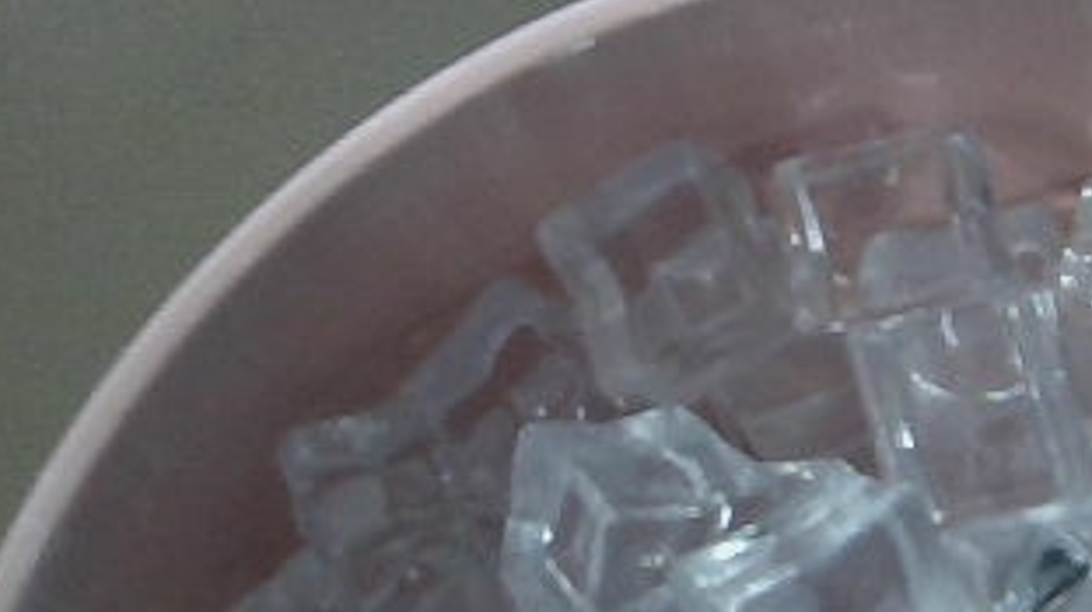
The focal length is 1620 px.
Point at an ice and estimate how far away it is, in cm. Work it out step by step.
Position in the image: (967, 400)
Opposite edges: (948, 305), (1000, 516)
Size in the image = √((1000 - 948)² + (516 - 305)²) = 217 px
Physical size ≈ 2.4 cm
Depth = focal length × physical size / size in the image = 1620 × 2.4 / 217 = 17.9 cm
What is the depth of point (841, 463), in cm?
18.8
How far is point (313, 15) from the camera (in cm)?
24.6
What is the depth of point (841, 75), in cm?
17.4
